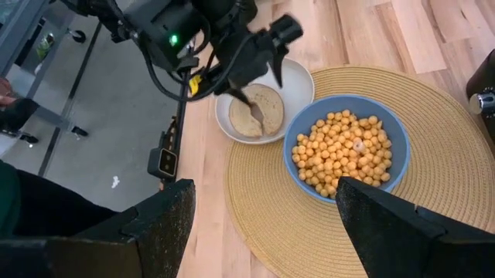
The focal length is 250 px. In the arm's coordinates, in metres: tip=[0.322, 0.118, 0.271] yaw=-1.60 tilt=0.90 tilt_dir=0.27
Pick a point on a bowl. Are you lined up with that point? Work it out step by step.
Bowl: pixel (363, 106)
Spot straight below the gripper: (323, 243)
Error right in the picture ≈ 0.082 m
Error up in the picture ≈ 0.168 m
Picture right, in the arm's axes = (cos(yaw), sin(yaw)) = (cos(-1.60), sin(-1.60)) = (-0.029, -1.000)
Picture up, in the arm's axes = (-sin(yaw), cos(yaw)) = (1.000, -0.029)
Move = error right × picture right + error up × picture up = 0.082 × (-0.029, -1.000) + 0.168 × (1.000, -0.029) = (0.166, -0.087) m
Goal = tip + move = (0.322, 0.118) + (0.166, -0.087) = (0.488, 0.031) m
Distance to move = √(0.166² + (-0.087)²) = 0.187 m
Lined up (within 0.02 m)? 0.187 ≥ 0.02, so no
